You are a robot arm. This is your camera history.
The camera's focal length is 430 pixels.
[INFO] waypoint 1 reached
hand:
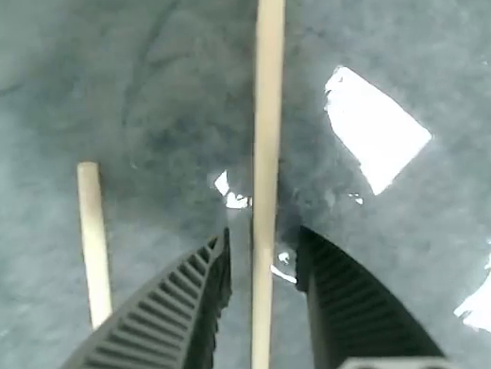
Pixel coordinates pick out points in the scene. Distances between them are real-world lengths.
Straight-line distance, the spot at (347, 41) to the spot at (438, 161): 0.041m.
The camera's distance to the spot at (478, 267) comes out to 0.129m.
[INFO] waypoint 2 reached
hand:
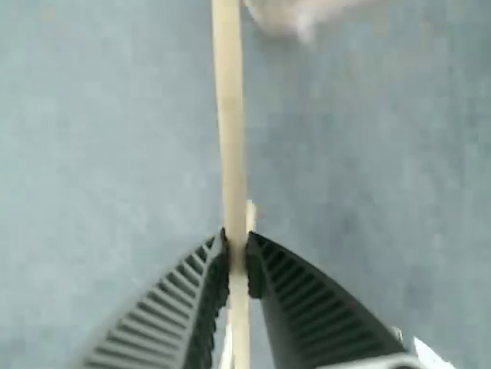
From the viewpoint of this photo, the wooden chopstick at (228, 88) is 0.103m away.
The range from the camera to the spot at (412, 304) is 0.267m.
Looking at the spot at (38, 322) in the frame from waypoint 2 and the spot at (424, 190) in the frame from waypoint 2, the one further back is the spot at (38, 322) in the frame from waypoint 2.
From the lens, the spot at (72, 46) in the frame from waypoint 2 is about 0.309m away.
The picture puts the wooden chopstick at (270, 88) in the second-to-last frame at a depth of 0.099m.
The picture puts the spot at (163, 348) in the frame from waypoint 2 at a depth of 0.085m.
